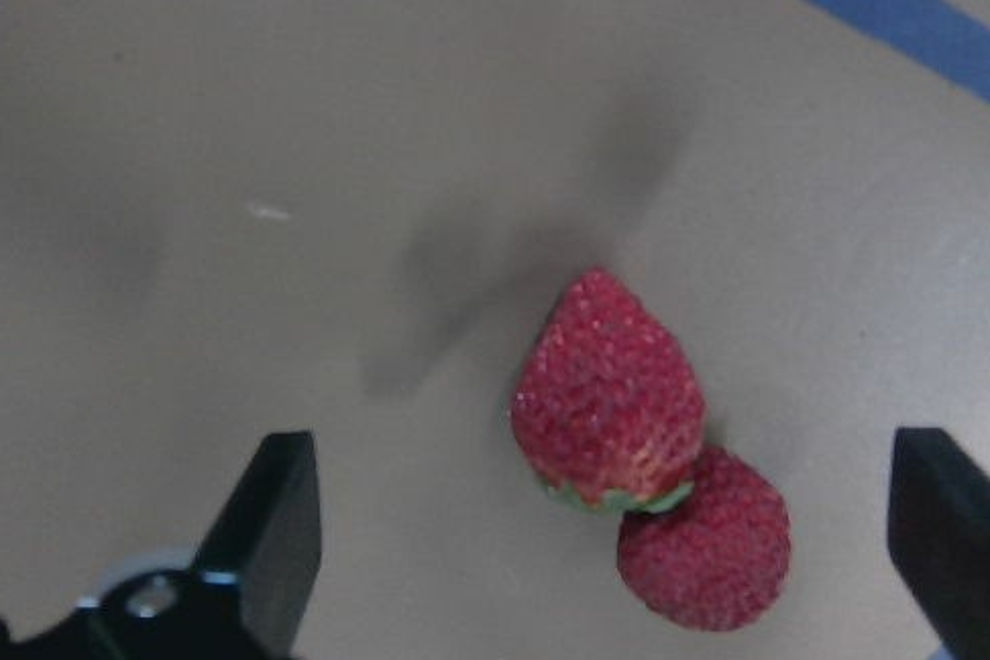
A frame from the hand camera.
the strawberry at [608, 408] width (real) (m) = 0.03
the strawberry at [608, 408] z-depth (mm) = 147
